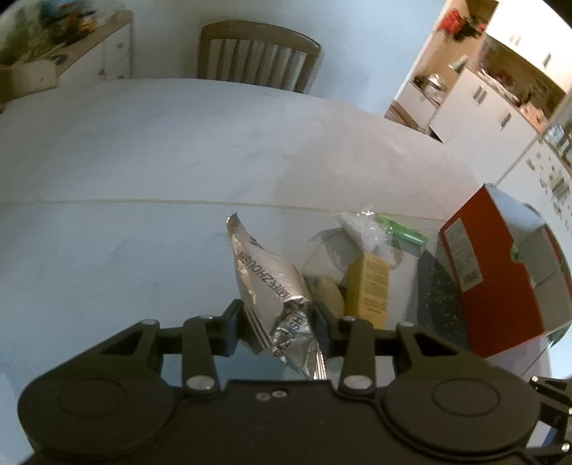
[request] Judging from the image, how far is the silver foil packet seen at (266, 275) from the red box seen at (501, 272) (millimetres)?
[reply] Close to 277 millimetres.
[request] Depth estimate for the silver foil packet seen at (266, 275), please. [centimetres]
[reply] Maybe 13 centimetres.
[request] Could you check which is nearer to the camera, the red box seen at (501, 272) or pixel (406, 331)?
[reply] Pixel (406, 331) is closer.
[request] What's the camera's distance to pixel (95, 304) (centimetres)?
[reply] Around 17 centimetres.
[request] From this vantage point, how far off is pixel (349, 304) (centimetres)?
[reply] Around 22 centimetres.
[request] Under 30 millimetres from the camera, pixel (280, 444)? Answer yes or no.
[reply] No
